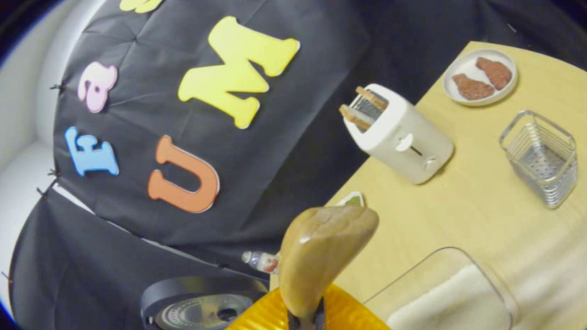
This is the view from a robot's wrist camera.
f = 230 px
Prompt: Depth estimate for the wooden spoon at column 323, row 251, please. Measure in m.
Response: About 0.078 m

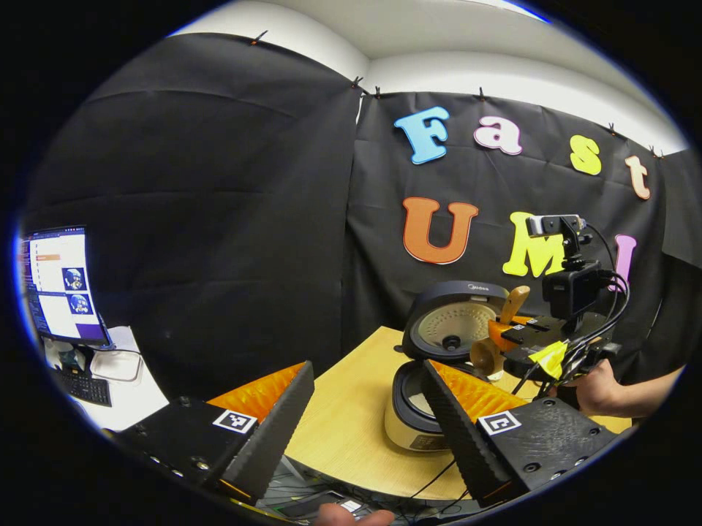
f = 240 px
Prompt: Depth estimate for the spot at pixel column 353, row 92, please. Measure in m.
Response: About 0.875 m

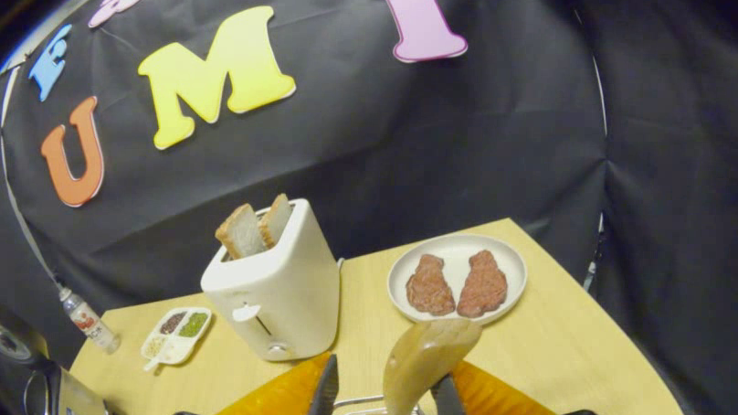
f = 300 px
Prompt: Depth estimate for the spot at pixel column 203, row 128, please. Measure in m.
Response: About 0.563 m

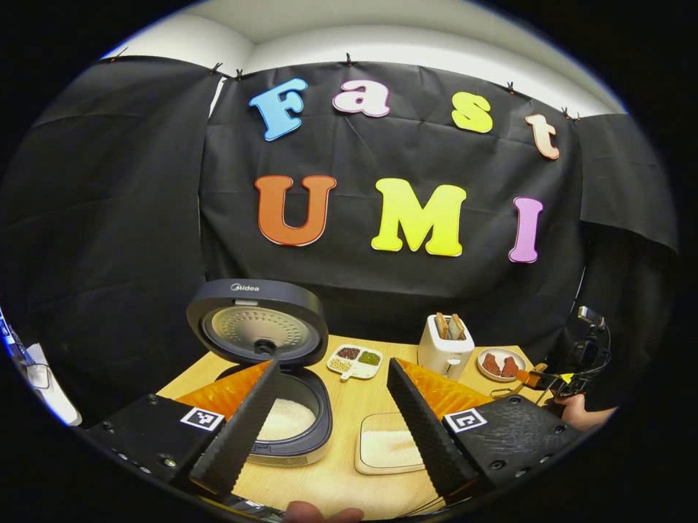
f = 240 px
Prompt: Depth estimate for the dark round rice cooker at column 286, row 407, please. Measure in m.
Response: About 0.384 m

